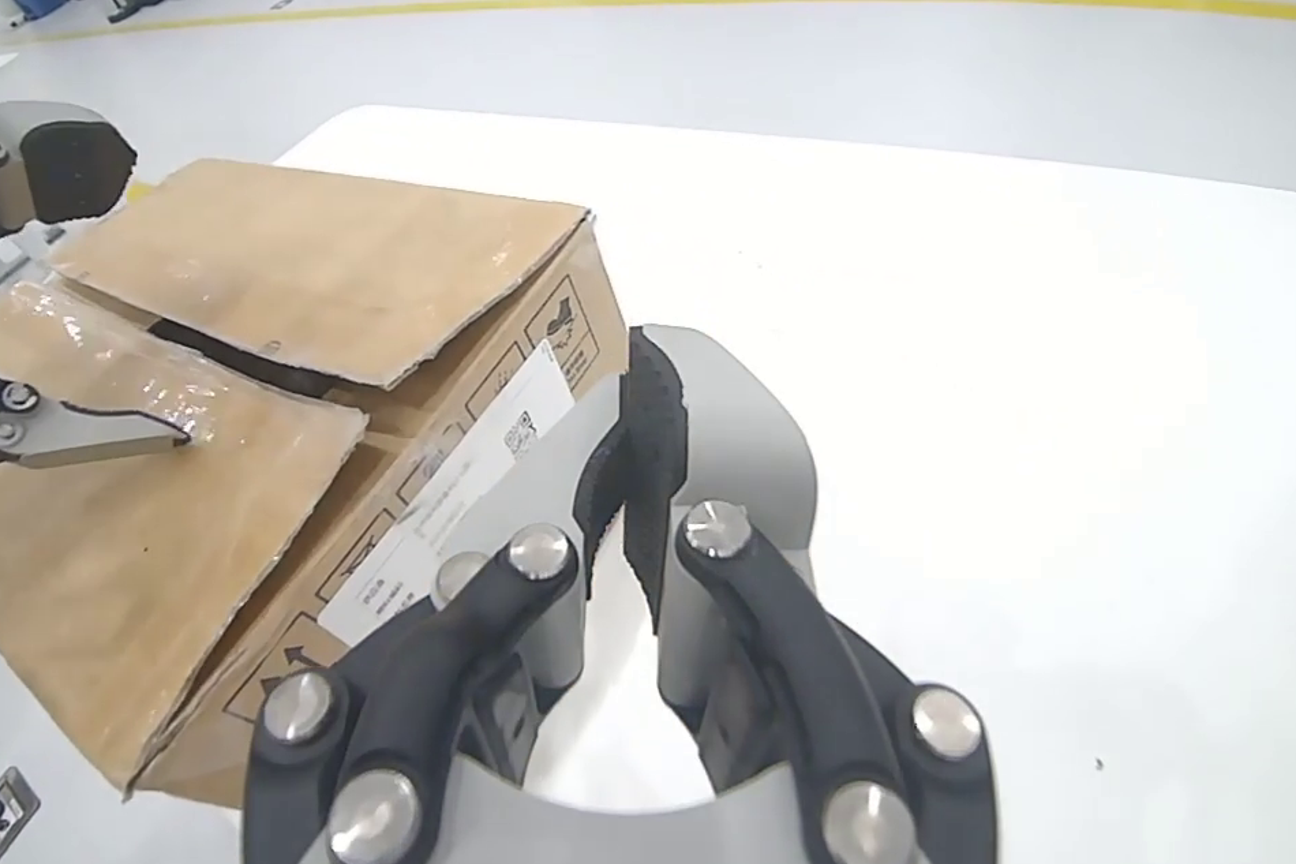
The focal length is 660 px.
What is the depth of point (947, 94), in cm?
161.6
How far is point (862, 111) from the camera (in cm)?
164.3
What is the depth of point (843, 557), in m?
0.325
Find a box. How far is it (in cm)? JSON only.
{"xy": [330, 336], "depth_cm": 25.0}
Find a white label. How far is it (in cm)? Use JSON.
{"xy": [397, 571], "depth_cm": 23.7}
